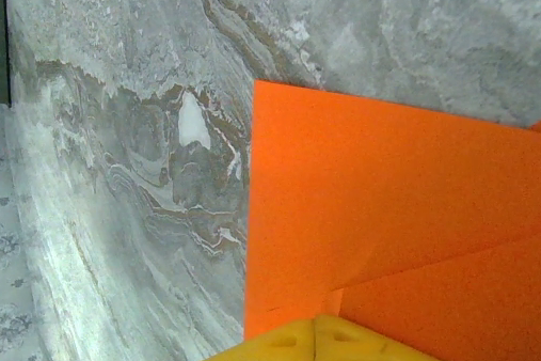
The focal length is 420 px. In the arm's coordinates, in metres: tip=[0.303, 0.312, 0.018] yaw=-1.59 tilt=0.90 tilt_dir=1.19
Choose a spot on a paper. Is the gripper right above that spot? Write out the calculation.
Paper: at (416, 213)
Where the gripper would land: (322, 335)
Error right in the image ≈ 0.024 m
Error up in the image ≈ 0.032 m
Image right, in the arm's axes = (cos(yaw), sin(yaw)) = (cos(-1.59), sin(-1.59)) = (-0.019, -1.000)
Image up, in the arm's axes = (-sin(yaw), cos(yaw)) = (1.000, -0.019)
Move = error right × image right + error up × image up = 0.024 × (-0.019, -1.000) + 0.032 × (1.000, -0.019) = (0.032, -0.025) m
Goal = tip + move = (0.303, 0.312) + (0.032, -0.025) = (0.335, 0.287) m
Distance to move = √(0.032² + (-0.025)²) = 0.041 m
Lined up (within 0.02 m)? 0.041 ≥ 0.02, so no
